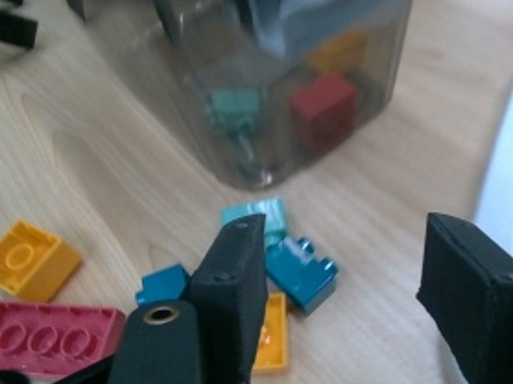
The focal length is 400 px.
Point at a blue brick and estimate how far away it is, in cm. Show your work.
Position in the image: (301, 274)
Edge pixels: (274, 243), (328, 297)
Span in pixels = √((328 − 274)² + (297 − 243)²) = 76 px
Actual span ≈ 3.6 cm
Depth = focal length × actual span ÷ span in pixels = 400 × 3.6 ÷ 76 = 18.9 cm
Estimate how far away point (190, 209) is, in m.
0.223
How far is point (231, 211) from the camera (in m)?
0.203
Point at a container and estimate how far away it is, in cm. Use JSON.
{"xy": [261, 76], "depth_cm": 15.6}
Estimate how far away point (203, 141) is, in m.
0.181
